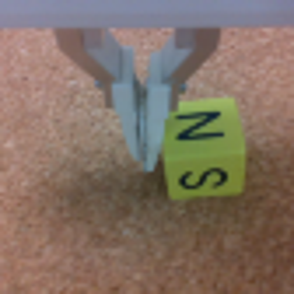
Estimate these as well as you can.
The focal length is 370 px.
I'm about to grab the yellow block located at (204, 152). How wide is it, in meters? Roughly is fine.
0.03 m
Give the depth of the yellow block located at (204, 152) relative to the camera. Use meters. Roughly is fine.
0.16 m
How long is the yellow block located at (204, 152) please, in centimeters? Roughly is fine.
5 cm
